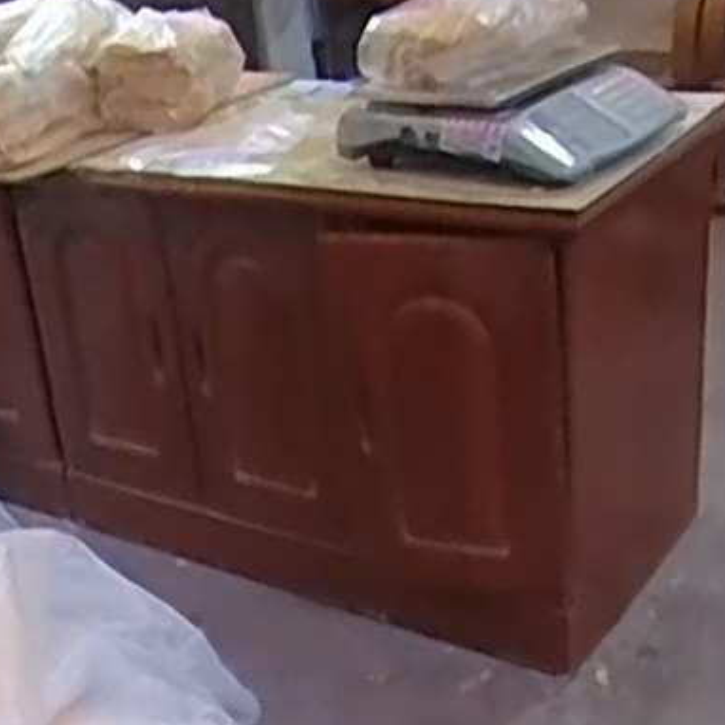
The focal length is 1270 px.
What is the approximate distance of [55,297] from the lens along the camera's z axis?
7.078 feet

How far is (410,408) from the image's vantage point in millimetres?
1772

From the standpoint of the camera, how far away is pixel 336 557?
2011mm

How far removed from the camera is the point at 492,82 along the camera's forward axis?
1.659m

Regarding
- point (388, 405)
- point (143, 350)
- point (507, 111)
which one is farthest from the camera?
point (143, 350)

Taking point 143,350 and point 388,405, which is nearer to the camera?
point 388,405

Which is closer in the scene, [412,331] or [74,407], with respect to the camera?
[412,331]

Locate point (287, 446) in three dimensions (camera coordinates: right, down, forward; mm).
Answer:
(-116, 131, 1964)

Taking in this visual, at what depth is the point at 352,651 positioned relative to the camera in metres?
1.874

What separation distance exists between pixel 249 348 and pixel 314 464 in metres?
0.203

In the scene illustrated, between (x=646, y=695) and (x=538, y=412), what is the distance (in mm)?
430

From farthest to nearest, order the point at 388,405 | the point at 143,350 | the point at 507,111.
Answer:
the point at 143,350 > the point at 388,405 > the point at 507,111

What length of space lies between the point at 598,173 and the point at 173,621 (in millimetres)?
779

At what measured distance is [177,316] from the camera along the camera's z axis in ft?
6.651

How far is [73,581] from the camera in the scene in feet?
3.842

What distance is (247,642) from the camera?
1898 millimetres

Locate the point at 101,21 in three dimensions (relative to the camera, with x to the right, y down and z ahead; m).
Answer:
(-0.429, -0.559, 2.096)

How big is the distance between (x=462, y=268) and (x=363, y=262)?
14.6cm

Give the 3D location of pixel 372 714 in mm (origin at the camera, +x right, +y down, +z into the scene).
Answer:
(15, 515, 1844)

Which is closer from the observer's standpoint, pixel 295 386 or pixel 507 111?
pixel 507 111

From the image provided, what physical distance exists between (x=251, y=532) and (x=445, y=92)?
824 millimetres

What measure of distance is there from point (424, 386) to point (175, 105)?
0.672m

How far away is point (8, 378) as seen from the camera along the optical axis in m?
2.264
